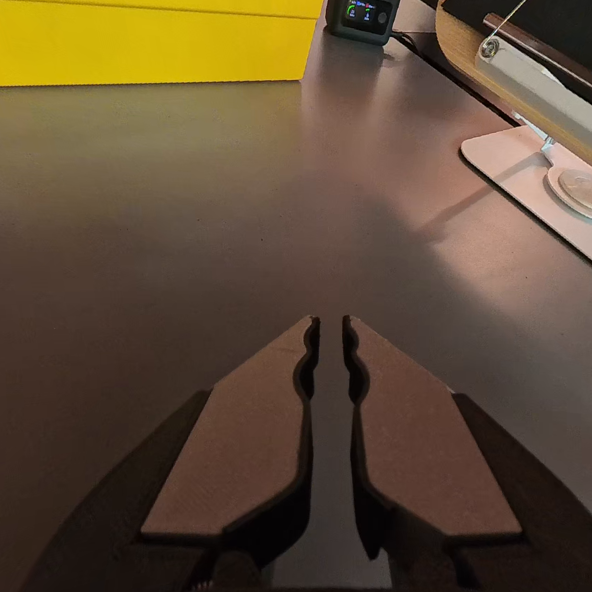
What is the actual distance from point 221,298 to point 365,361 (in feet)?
0.43

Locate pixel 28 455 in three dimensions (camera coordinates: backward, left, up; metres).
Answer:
(-0.153, 0.102, -0.064)

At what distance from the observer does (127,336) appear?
195 millimetres

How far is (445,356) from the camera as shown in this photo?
216 millimetres

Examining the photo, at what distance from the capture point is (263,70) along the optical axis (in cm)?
38.9

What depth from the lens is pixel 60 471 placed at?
0.492 ft

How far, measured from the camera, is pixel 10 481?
146mm

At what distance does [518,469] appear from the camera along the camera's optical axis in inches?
2.62

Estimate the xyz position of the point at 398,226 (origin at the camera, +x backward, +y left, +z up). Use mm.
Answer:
(-291, -79, 48)

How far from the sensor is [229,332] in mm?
205

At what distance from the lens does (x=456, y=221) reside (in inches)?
12.15

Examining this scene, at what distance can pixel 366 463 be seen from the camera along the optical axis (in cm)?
7.1

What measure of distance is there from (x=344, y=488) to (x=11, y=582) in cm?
12.2

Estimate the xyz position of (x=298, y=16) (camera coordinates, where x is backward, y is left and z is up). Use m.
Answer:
(-0.366, -0.007, 0.227)
